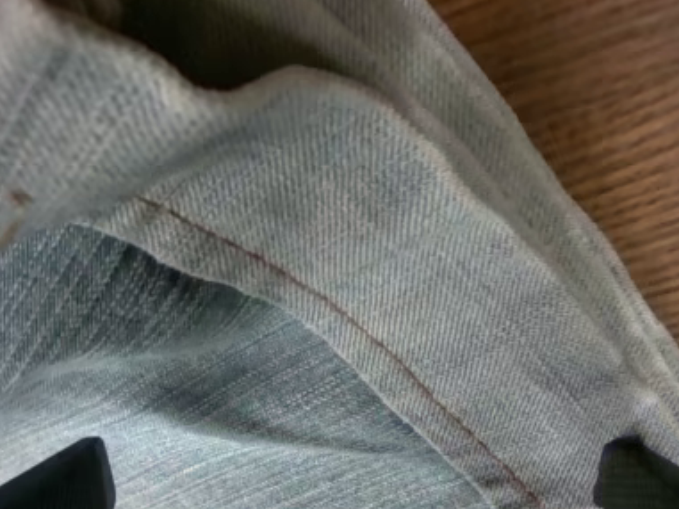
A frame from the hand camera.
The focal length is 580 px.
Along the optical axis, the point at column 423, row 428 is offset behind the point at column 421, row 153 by 2.1 centimetres.
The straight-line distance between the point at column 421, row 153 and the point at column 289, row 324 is 3.6 centimetres.
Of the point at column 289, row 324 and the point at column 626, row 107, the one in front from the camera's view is the point at column 626, row 107.
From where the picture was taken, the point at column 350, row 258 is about 8.5 centimetres away.
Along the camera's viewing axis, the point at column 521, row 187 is 8.0 centimetres out.
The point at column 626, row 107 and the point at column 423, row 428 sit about 5.9 centimetres from each other.
